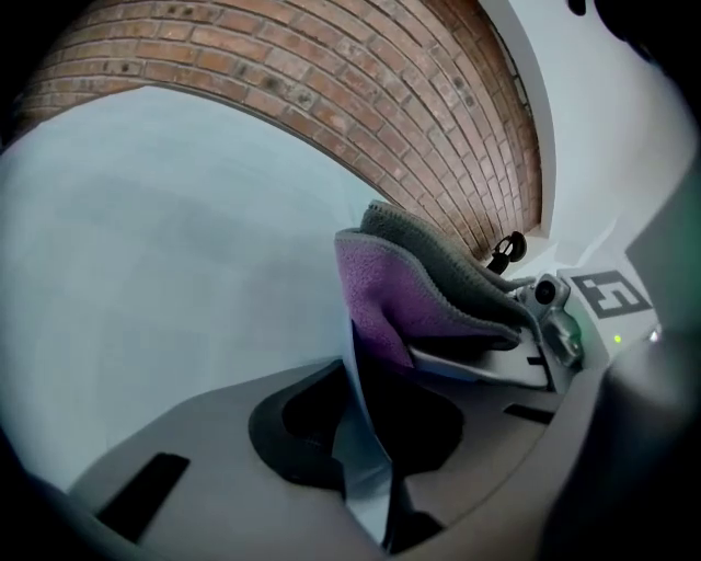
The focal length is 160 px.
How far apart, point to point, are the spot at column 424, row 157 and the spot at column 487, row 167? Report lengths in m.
0.314
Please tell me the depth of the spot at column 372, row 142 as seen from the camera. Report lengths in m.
0.415
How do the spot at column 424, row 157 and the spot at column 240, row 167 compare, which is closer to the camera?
spot at column 240, row 167
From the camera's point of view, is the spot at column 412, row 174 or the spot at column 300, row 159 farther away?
spot at column 412, row 174
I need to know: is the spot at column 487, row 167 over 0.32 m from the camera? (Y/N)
Y
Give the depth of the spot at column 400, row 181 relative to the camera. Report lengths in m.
0.530
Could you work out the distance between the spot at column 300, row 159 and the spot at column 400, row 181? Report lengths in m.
0.401
